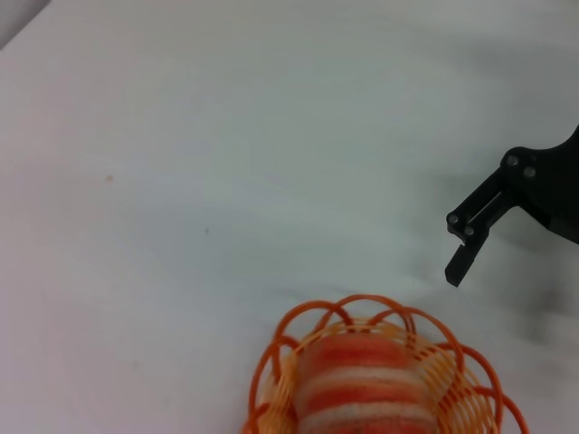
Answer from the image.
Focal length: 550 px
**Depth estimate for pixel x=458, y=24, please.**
517 mm

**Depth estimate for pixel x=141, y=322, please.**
311 mm

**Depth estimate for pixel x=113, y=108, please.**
419 mm

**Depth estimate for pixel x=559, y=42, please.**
507 mm

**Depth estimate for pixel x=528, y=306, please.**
333 mm

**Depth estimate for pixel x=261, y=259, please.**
340 mm

